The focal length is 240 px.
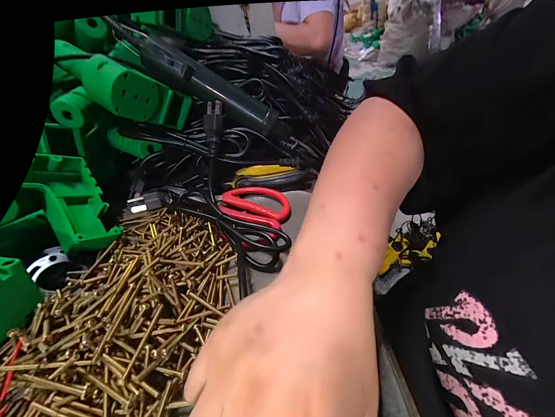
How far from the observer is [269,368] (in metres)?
0.109

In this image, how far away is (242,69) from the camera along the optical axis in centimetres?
37.1

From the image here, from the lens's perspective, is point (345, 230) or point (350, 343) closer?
point (350, 343)

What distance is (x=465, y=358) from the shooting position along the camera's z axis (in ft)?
0.496

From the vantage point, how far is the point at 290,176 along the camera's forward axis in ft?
1.071

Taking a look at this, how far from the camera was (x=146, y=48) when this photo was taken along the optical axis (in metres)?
0.292

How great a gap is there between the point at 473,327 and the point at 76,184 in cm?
41.1

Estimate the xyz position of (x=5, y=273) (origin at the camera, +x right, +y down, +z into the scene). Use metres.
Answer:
(-0.199, 0.047, 0.179)

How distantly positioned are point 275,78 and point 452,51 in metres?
0.238

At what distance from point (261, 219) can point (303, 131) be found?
0.185 m

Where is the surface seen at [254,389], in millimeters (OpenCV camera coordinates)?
(-10, 77, 104)

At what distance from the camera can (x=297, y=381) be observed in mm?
104

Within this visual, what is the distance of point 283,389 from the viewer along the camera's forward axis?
102 millimetres

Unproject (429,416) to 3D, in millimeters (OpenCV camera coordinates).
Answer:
(133, 181, 212)

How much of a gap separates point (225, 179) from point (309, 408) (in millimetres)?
294

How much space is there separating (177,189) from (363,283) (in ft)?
0.886

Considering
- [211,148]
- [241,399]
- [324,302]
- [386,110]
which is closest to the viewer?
[241,399]

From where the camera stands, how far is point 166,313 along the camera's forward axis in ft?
0.687

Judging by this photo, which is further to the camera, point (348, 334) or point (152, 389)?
point (152, 389)

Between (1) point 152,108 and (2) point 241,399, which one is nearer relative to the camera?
(2) point 241,399

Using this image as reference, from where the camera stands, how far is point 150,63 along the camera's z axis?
0.984 feet

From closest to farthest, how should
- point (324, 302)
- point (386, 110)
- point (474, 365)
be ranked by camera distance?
point (324, 302) → point (474, 365) → point (386, 110)

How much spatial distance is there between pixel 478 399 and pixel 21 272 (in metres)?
0.323
